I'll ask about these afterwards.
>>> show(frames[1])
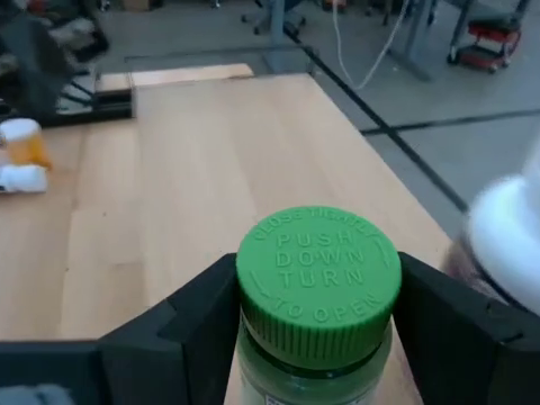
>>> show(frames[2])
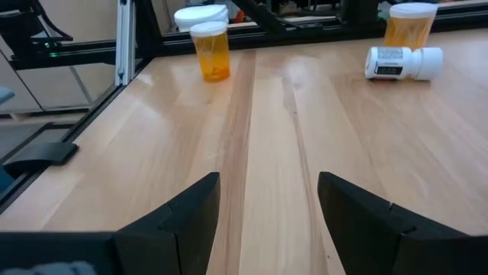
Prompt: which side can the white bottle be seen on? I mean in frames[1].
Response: left

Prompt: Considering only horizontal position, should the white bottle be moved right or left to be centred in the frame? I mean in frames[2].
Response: left

